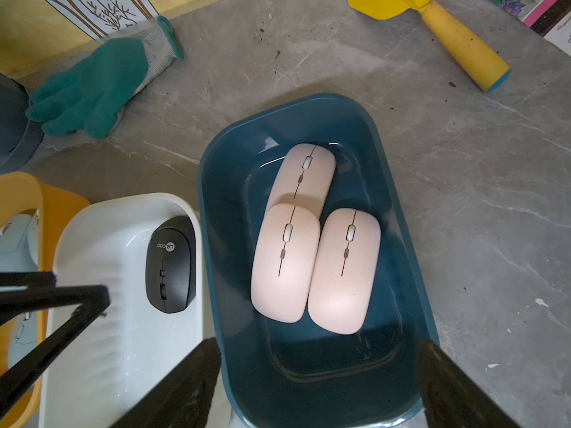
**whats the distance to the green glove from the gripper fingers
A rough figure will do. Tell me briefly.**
Looks like 415 mm.

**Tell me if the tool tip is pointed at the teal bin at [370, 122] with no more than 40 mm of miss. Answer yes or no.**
No

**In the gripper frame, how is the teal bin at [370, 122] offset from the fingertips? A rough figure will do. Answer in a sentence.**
You'd move 47 mm right, 63 mm up and 145 mm forward.

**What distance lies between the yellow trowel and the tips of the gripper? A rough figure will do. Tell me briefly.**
My estimate: 293 mm.

